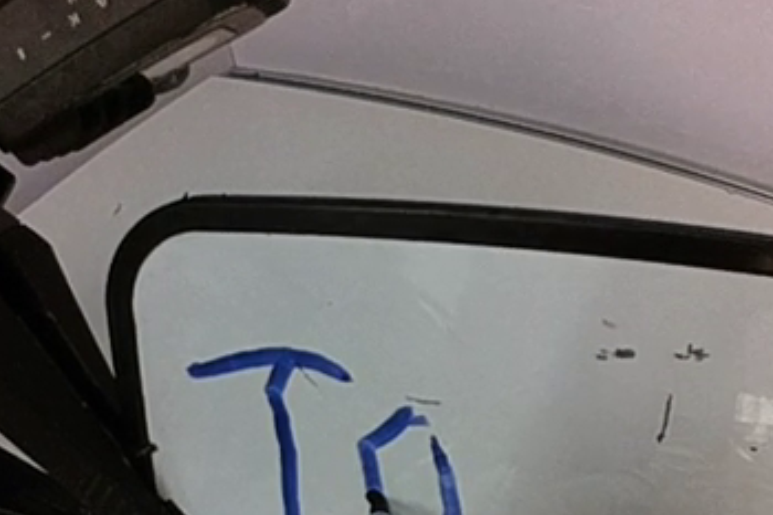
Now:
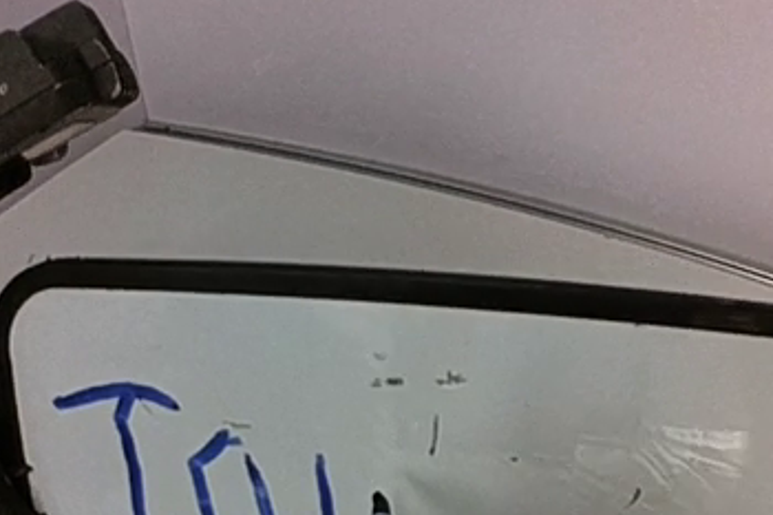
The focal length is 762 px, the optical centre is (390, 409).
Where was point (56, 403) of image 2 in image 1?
[191, 371]
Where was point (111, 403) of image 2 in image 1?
[262, 372]
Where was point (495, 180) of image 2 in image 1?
[607, 130]
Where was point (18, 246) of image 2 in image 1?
[105, 197]
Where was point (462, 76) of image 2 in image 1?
[573, 21]
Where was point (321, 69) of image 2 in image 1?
[422, 13]
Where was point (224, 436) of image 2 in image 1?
[405, 414]
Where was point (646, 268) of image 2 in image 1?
[771, 226]
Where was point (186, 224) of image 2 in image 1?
[284, 173]
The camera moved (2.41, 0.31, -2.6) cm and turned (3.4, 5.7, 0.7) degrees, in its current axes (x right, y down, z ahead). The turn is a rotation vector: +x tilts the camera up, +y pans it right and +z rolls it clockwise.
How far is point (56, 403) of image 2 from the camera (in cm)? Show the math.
Match in image 1: (191, 371)
Lens distortion: too large to triangulate
Estimated depth: about 15.9 cm
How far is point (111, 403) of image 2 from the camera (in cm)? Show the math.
Match in image 1: (262, 372)
Lens distortion: too large to triangulate
Estimated depth: about 15.7 cm
